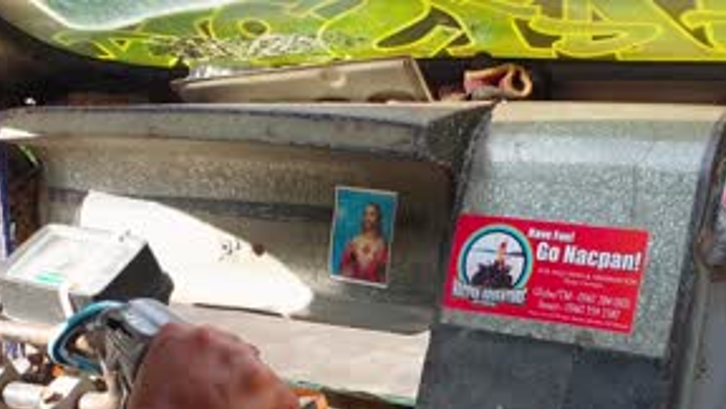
> Tell me the width of the photo of a person at x=361, y=236 in the real world.
Options: 0.05 m | 0.11 m | 0.23 m
0.05 m
> Give me a length estimate for the red sticker at x=548, y=271.
Options: 0.14 m | 0.21 m | 0.31 m
0.14 m
> Find the depth of the red sticker at x=548, y=271.
Options: 1.30 m | 0.79 m | 2.15 m
1.30 m
> Guess how far the photo of a person at x=361, y=236 is from the lens.
Options: 1.47 m | 3.11 m
1.47 m
